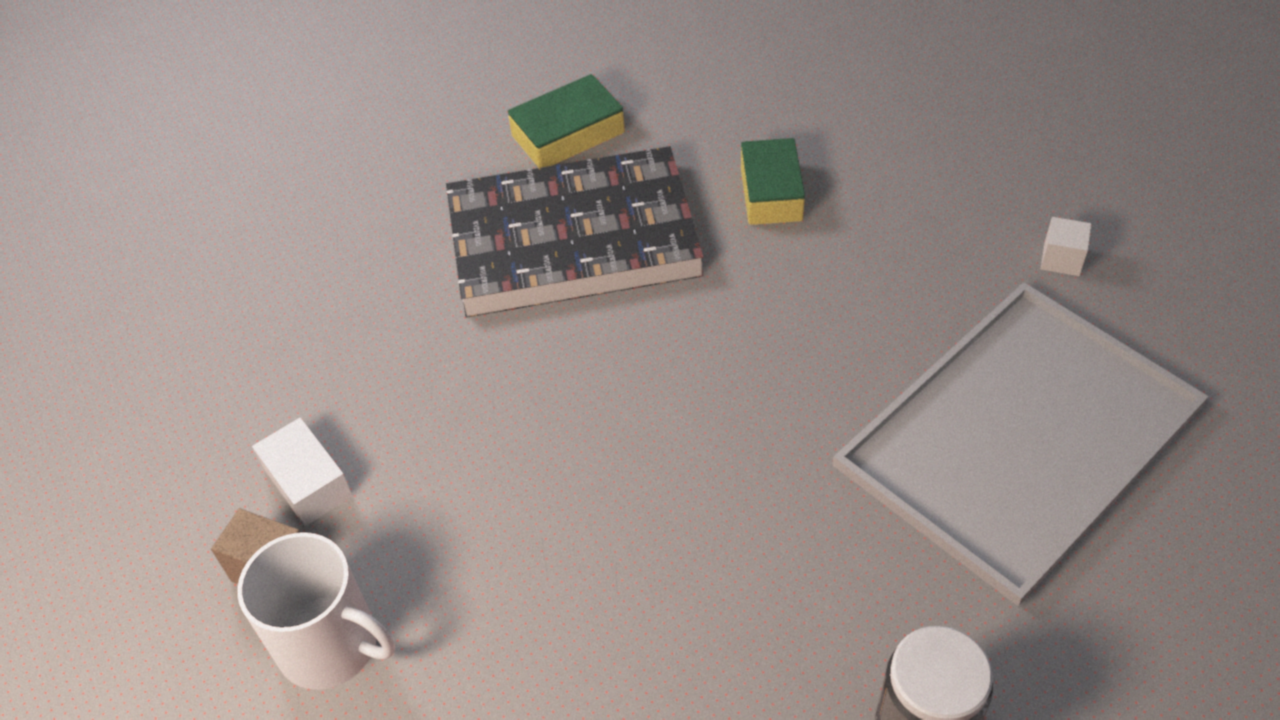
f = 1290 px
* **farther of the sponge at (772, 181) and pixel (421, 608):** the sponge at (772, 181)
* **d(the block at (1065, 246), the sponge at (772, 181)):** 0.30 meters
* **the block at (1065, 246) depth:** 1.29 meters
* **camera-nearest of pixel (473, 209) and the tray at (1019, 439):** the tray at (1019, 439)
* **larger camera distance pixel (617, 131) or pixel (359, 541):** pixel (617, 131)
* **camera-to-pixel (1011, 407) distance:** 1.21 meters
